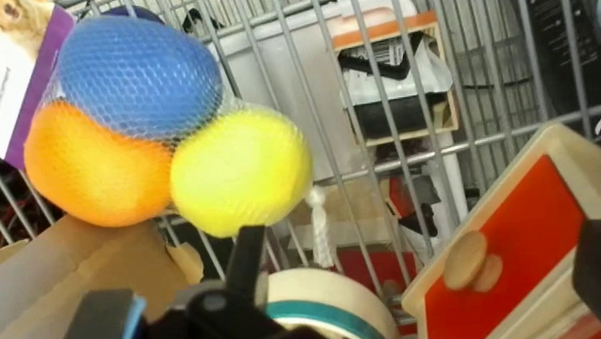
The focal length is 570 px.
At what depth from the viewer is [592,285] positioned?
14.9 centimetres

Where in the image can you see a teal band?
(329, 316)

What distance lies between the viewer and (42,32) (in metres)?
0.318

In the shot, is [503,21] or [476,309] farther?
[503,21]

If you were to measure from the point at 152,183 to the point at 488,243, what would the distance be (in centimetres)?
18.5

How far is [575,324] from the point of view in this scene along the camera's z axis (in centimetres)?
21.2

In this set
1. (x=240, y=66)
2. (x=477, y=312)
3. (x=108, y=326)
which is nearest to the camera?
(x=108, y=326)

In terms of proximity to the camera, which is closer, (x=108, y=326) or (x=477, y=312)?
(x=108, y=326)

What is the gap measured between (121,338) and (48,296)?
243mm

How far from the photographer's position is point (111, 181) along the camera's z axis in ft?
0.998

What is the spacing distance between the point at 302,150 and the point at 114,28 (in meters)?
0.111

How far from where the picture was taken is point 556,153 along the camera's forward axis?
29.4cm

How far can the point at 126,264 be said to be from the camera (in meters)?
0.359

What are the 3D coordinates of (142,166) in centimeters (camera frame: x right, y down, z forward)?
(-8.4, -0.2, 30.4)

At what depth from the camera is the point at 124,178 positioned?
0.304m

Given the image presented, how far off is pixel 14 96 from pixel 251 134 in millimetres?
149

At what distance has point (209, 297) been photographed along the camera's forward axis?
11.5 centimetres

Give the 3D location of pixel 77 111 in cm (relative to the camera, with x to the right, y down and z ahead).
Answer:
(-11.5, -3.0, 29.7)
